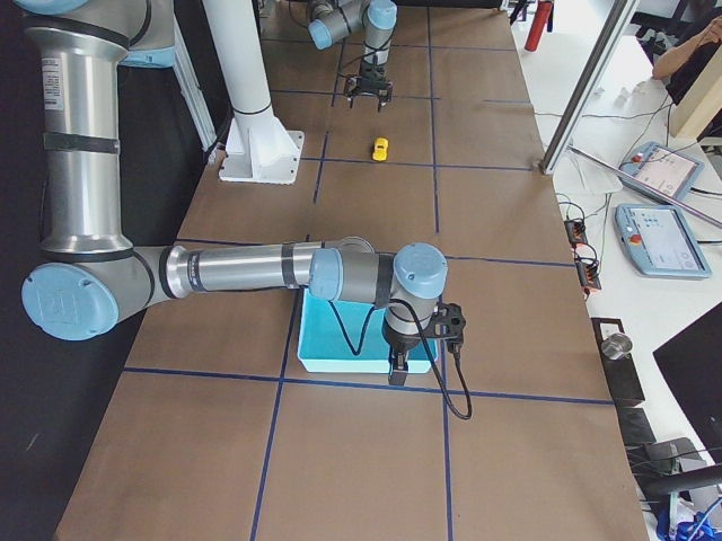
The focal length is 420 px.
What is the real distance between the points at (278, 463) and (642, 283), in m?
1.20
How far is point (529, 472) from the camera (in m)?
0.91
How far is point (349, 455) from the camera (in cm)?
92.5
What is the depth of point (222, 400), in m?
0.99
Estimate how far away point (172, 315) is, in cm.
112.3
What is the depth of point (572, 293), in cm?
116.5
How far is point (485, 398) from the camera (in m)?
1.00
